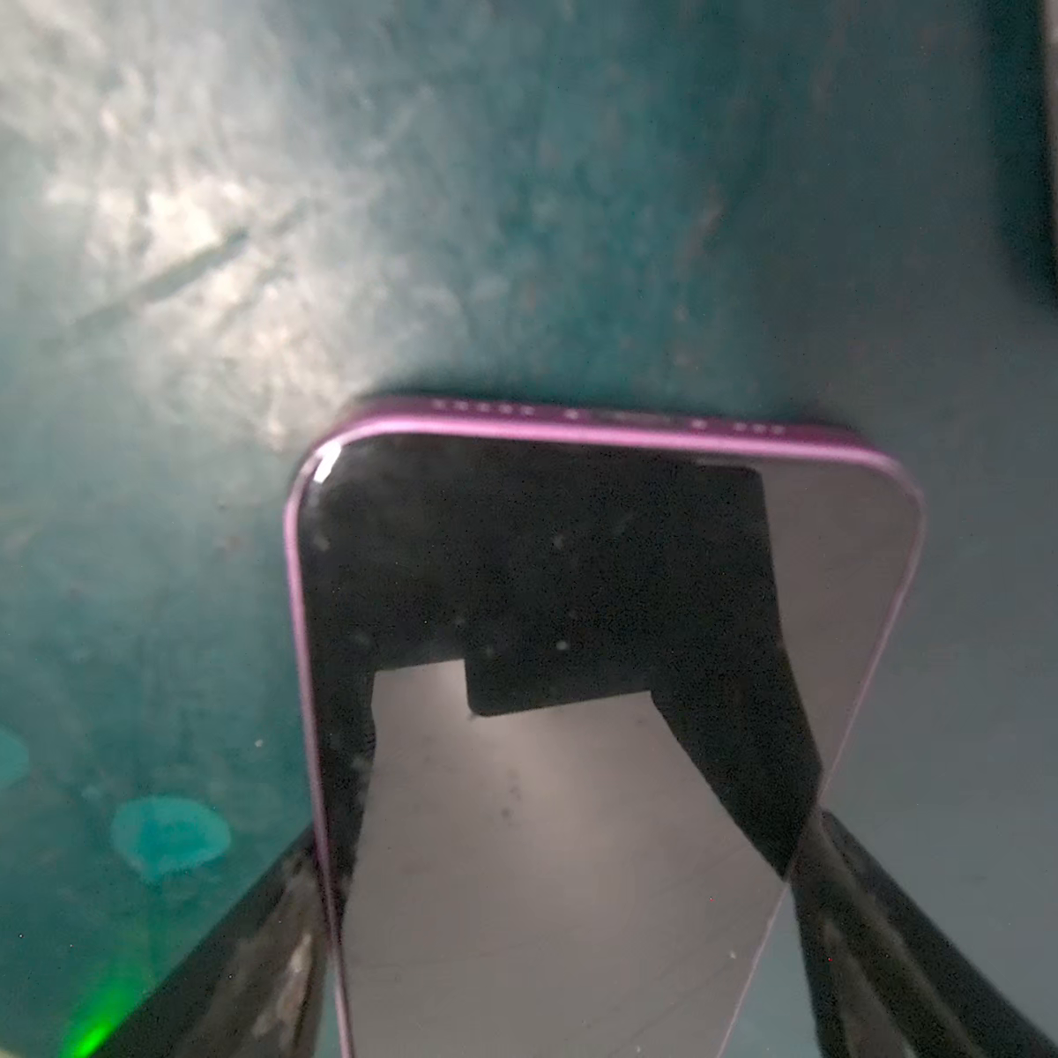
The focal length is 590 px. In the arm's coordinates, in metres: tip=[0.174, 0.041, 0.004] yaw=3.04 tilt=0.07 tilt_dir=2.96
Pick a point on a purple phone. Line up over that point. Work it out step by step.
Purple phone: at (598, 600)
Where the gripper would land: (555, 855)
Gap right in the picture ≈ 0.005 m
Gap up in the picture ≈ 0.047 m
Picture right, in the arm's axes = (cos(yaw), sin(yaw)) = (cos(3.04), sin(3.04)) = (-0.995, 0.101)
Picture up, in the arm's axes = (-sin(yaw), cos(yaw)) = (-0.101, -0.995)
Move = gap right × picture right + gap up × picture up = 0.005 × (-0.995, 0.101) + 0.047 × (-0.101, -0.995) = (-0.010, -0.046) m
Target = tip + move = (0.174, 0.041) + (-0.010, -0.046) = (0.164, -0.005) m
Length of the move = √((-0.010)² + (-0.046)²) = 0.047 m
Lined up before the move (within 0.02 m)? 0.047 ≥ 0.02, so no
